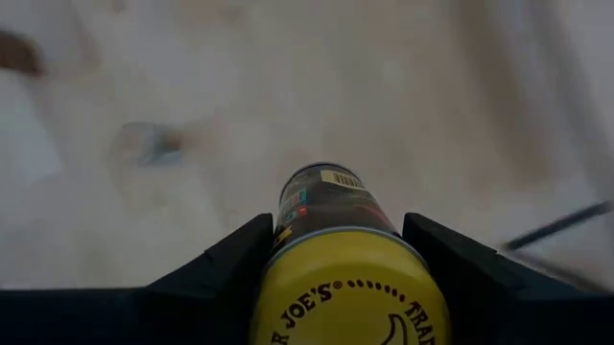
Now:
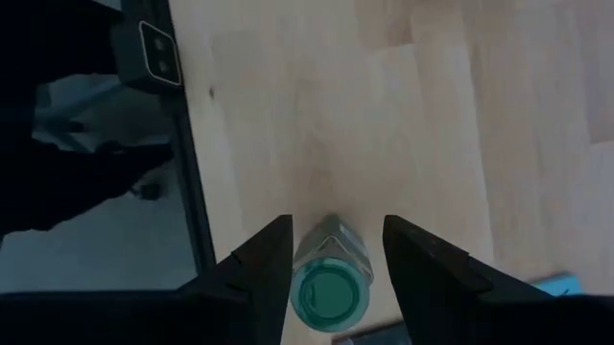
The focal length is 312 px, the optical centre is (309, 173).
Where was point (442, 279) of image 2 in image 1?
on the gripper
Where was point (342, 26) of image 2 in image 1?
[112, 201]
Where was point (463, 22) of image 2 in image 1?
[205, 178]
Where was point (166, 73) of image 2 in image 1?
out of view
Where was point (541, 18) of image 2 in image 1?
[261, 163]
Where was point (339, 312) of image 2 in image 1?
out of view
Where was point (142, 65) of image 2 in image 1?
out of view
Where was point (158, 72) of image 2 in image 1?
out of view
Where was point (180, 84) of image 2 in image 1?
out of view
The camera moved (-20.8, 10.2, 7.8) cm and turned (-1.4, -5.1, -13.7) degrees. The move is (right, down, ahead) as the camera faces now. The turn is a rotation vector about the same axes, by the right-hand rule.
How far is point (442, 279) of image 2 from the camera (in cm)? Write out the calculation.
Same point in image 1: it moves with the camera, so can't triangulate
Depth ≈ 6.7 cm
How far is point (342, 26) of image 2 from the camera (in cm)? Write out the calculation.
Same point in image 1: (112, 201)
Lens distortion: small
Without the rotation = (112, 201) rotated by (1.4, 5.1, 13.7) degrees = (149, 150)
Parallax in x = 149 - 342 = -193 px
Pixels from centre = 149 - 309 = -160 px
Depth = (focal length * move right - pixels from centre * move ahead) / parallax = (312 * (-20.8) - (-160) * 7.8) / (-193) = (-6489.6 - (-1248)) / (-193) = -5241.6 / (-193) = 27.2 cm
